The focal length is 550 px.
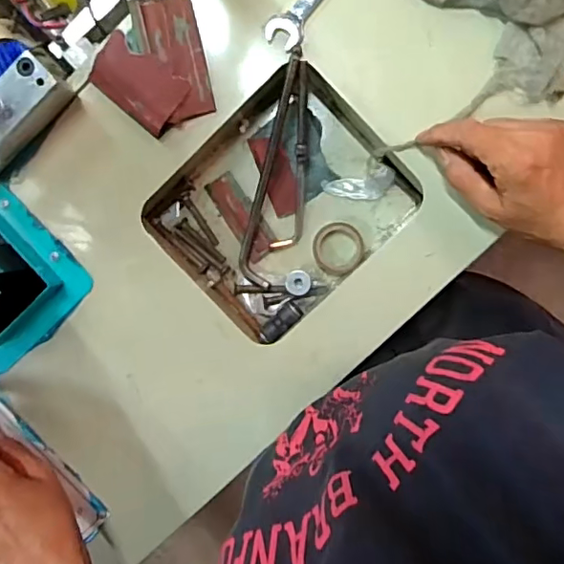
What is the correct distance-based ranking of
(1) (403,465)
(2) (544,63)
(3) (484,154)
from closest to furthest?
(1) (403,465), (3) (484,154), (2) (544,63)

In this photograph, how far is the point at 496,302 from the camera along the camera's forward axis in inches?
19.30

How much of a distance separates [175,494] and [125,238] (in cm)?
22.4

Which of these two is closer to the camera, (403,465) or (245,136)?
(403,465)

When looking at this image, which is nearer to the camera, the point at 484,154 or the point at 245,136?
the point at 484,154

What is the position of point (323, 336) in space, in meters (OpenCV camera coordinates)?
(0.035, 0.045, 0.457)

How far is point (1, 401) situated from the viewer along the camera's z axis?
47.6 cm

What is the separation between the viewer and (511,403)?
0.272 metres

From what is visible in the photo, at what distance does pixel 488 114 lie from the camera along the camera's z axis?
1.401ft

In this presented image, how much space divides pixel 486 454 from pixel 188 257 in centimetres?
32.4

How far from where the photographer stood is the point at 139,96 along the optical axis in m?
0.433

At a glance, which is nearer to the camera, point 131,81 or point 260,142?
point 131,81

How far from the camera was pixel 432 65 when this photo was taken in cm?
43.8

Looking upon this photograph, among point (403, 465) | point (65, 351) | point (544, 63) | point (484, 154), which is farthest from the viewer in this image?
point (65, 351)

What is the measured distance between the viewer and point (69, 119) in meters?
0.451

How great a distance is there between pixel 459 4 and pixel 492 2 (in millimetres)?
24

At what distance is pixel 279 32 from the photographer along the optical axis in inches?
17.25

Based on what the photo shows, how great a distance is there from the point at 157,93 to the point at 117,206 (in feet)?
0.316

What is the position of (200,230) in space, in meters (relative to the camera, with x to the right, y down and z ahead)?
(-0.075, -0.047, 0.503)

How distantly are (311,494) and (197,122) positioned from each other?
0.298 metres

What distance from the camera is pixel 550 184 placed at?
383mm

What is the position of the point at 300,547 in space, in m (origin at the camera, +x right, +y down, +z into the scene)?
(0.010, 0.149, 0.307)

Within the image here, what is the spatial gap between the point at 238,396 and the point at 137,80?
270mm
